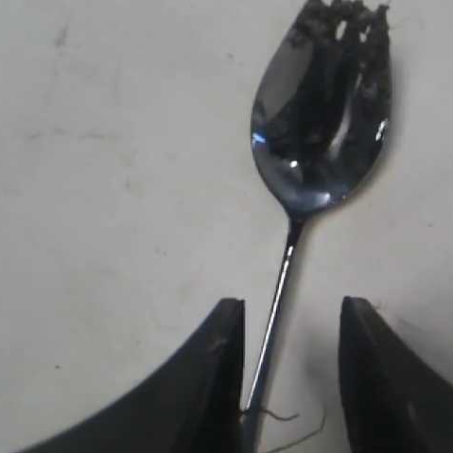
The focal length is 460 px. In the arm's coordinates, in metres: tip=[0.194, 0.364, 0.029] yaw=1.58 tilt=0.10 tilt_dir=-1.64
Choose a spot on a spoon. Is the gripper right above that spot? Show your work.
Spoon: at (321, 123)
Spot straight below the gripper: (303, 266)
Offset right in the picture ≈ 0.003 m
Offset up in the picture ≈ 0.048 m
Picture right, in the arm's axes = (cos(yaw), sin(yaw)) = (cos(1.58), sin(1.58)) = (-0.009, 1.000)
Picture up, in the arm's axes = (-sin(yaw), cos(yaw)) = (-1.000, -0.009)
Move = offset right × picture right + offset up × picture up = 0.003 × (-0.009, 1.000) + 0.048 × (-1.000, -0.009) = (-0.048, 0.003) m
Goal = tip + move = (0.194, 0.364) + (-0.048, 0.003) = (0.146, 0.367) m
Length of the move = √((-0.048)² + 0.003²) = 0.048 m
Lined up (within 0.02 m)? 0.048 ≥ 0.02, so no
